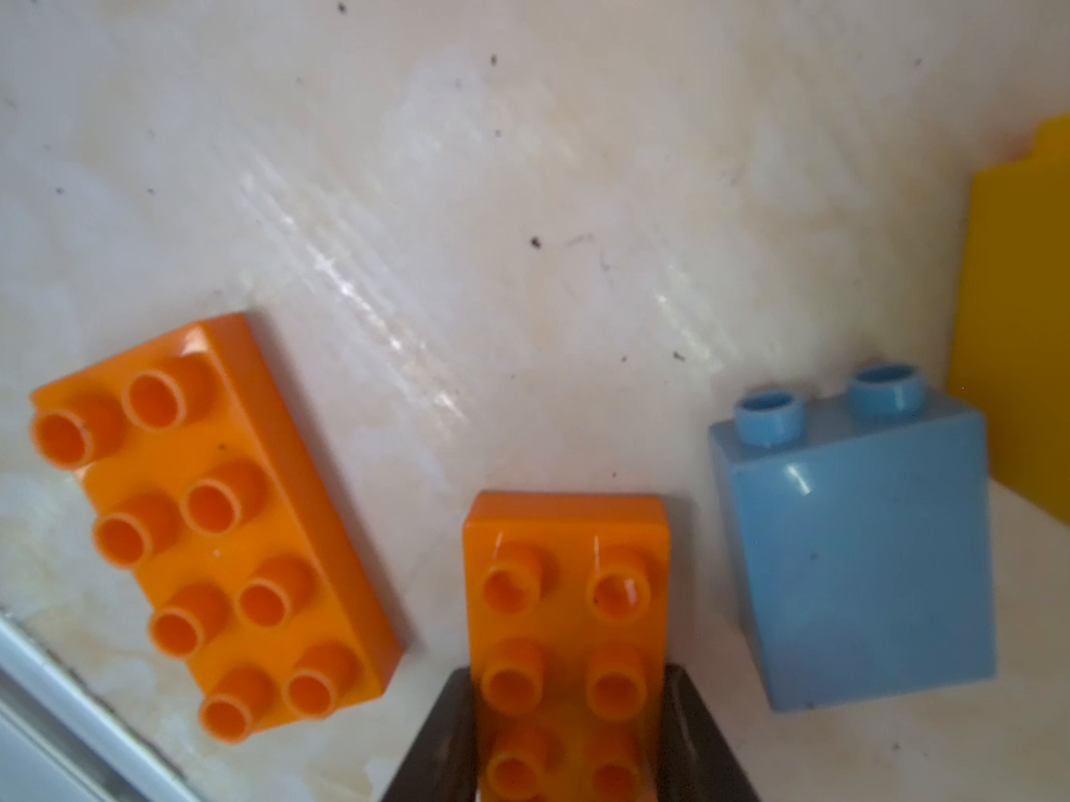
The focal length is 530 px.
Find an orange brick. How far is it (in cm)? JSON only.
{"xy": [170, 429], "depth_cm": 7.5}
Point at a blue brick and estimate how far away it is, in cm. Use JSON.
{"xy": [854, 479], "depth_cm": 6.9}
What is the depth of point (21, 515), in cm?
9.7
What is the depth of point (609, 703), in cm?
8.2
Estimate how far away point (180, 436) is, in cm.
8.1
